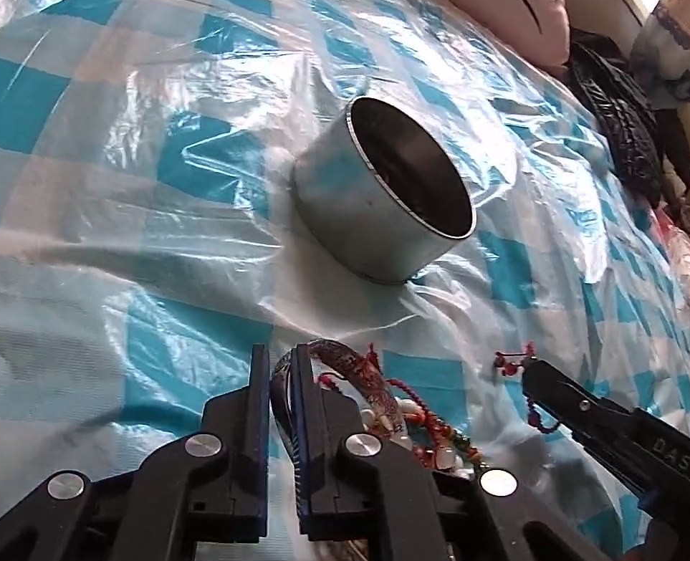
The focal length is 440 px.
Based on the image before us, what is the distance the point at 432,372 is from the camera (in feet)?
0.709

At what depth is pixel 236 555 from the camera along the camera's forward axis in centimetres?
10.0

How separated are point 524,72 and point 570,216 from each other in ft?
1.564

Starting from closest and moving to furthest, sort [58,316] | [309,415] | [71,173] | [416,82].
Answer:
[309,415] → [58,316] → [71,173] → [416,82]

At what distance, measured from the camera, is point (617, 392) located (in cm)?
33.4

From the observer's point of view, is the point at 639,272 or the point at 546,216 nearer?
the point at 546,216

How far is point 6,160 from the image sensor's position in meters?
0.132

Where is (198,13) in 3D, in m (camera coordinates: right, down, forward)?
(-0.094, -0.181, 0.247)

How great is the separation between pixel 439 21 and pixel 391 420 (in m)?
0.734

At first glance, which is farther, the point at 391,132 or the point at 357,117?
the point at 391,132

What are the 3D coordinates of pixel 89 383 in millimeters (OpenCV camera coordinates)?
(-70, 30, 107)

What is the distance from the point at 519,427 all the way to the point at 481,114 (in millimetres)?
345

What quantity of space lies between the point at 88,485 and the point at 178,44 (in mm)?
240

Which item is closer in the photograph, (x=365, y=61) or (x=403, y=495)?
(x=403, y=495)

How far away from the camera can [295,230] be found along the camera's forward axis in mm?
211

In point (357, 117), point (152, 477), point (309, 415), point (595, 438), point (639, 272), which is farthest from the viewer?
point (639, 272)

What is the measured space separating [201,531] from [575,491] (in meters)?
0.236

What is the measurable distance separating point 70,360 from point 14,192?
0.076m

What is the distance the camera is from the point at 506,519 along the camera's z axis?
2.54 inches

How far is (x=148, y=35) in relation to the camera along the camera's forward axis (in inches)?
8.20

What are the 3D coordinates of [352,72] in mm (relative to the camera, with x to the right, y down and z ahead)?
(11, -174, 343)

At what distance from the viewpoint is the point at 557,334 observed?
307 millimetres

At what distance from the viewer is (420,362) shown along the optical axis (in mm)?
215
